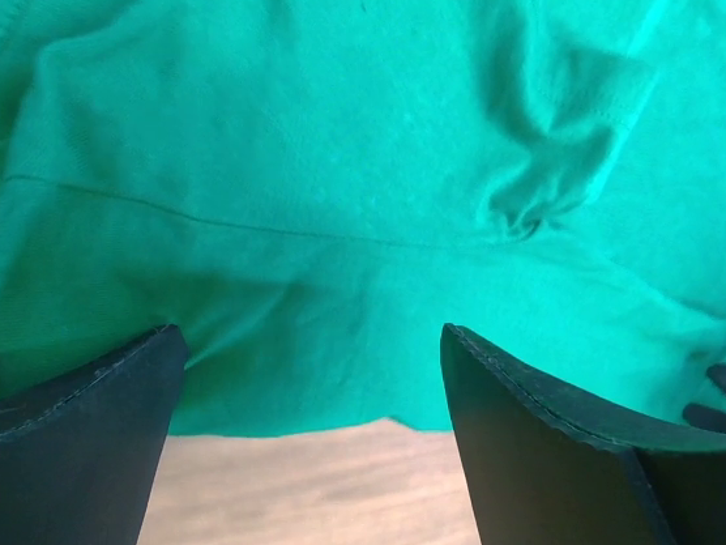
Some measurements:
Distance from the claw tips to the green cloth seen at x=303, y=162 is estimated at 5.2 cm.
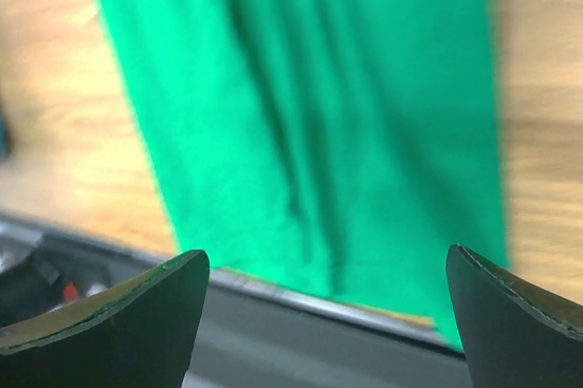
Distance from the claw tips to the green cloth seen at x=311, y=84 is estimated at 10.2 cm.
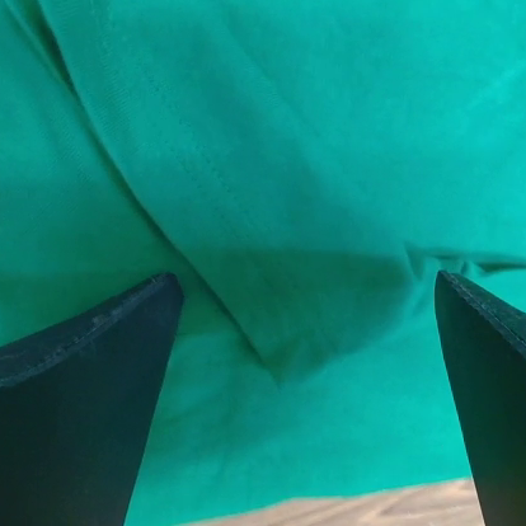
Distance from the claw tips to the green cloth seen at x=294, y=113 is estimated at 5.2 cm.
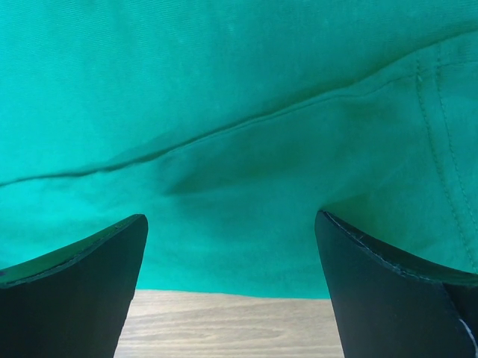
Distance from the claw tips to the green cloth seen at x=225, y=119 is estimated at 4.9 cm.
